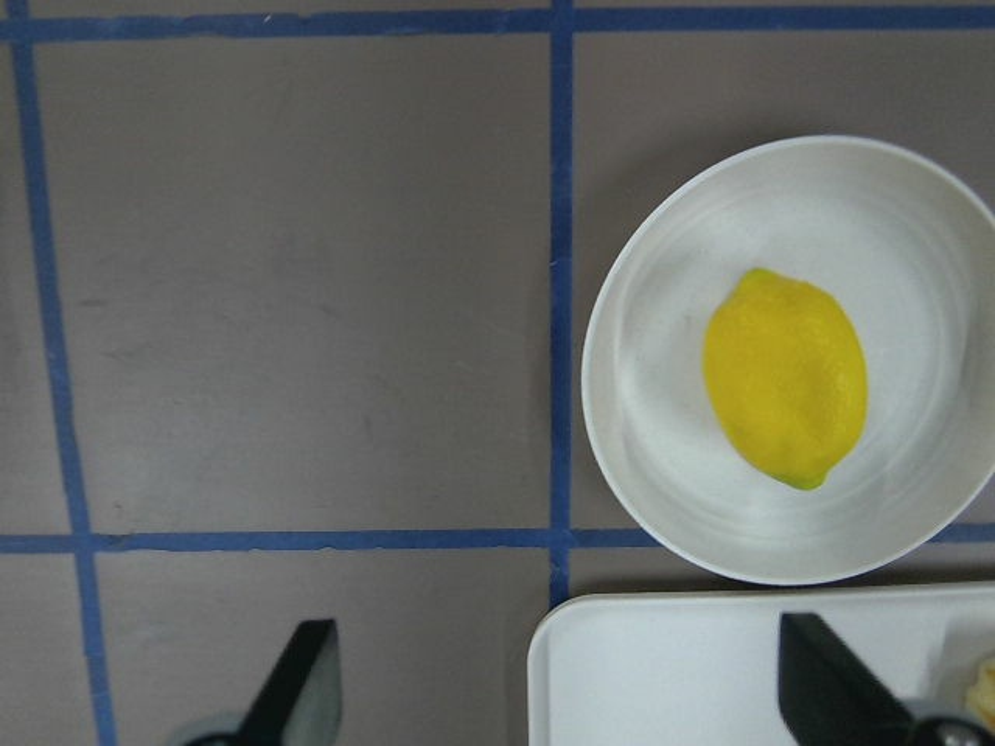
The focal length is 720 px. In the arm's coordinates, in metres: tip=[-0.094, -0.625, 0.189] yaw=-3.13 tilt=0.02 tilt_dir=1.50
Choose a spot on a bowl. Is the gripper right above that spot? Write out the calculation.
Bowl: pixel (855, 216)
Going straight down, the gripper lands at: (527, 441)
Error right in the image ~ 0.146 m
Error up in the image ~ 0.101 m
Image right, in the arm's axes = (cos(yaw), sin(yaw)) = (cos(-3.13), sin(-3.13)) = (-1.000, -0.012)
Image up, in the arm's axes = (-sin(yaw), cos(yaw)) = (0.012, -1.000)
Move = error right * image right + error up * image up = 0.146 * (-1.000, -0.012) + 0.101 * (0.012, -1.000) = (-0.145, -0.103) m
New position = tip + move = (-0.094, -0.625) + (-0.145, -0.103) = (-0.239, -0.728) m
Distance to move = sqrt((-0.145)**2 + (-0.103)**2) = 0.178 m
Lined up (within 0.02 m)? 0.178 >= 0.02, so no
